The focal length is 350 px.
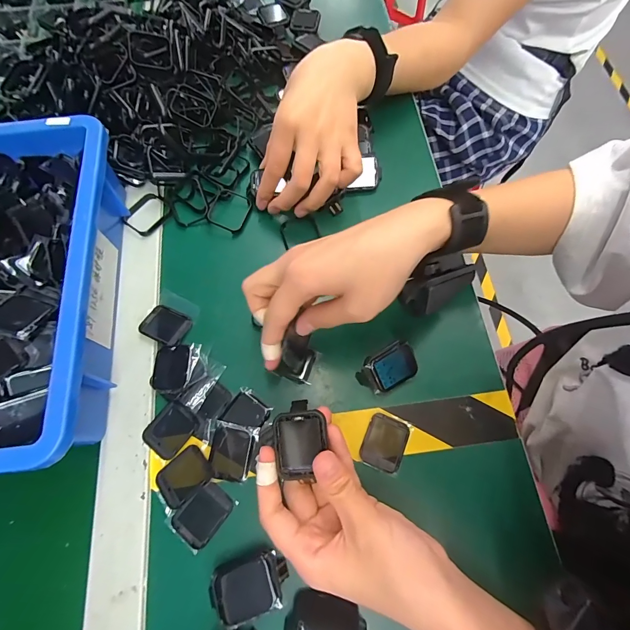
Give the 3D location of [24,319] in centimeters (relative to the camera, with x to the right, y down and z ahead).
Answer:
(-21.2, 0.3, 25.4)

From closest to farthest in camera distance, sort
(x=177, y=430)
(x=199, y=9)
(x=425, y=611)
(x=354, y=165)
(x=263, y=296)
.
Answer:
(x=425, y=611), (x=263, y=296), (x=177, y=430), (x=354, y=165), (x=199, y=9)

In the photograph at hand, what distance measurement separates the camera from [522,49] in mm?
564

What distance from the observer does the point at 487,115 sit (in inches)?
23.89

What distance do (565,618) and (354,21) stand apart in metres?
1.535

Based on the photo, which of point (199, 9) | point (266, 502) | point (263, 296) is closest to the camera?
point (266, 502)

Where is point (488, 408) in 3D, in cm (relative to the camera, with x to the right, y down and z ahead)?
(14.7, 7.9, 29.5)

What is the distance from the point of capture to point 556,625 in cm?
19.2

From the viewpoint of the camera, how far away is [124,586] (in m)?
0.248

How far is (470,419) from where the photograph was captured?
0.293 metres

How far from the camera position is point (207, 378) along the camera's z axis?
29.9cm

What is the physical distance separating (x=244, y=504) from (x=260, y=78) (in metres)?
0.462

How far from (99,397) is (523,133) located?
0.747 metres

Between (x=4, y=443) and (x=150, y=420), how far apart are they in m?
0.090

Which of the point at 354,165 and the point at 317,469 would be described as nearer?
the point at 317,469

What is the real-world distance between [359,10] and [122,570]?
151.1 centimetres

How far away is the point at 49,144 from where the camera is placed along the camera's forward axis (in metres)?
0.318

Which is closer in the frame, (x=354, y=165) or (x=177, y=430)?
(x=177, y=430)

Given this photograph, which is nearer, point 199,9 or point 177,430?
point 177,430

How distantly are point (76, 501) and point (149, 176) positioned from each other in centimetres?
82.0

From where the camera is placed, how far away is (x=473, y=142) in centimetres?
61.5

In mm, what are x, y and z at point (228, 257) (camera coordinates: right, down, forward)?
(-86, -57, 347)

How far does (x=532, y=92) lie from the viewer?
590 mm
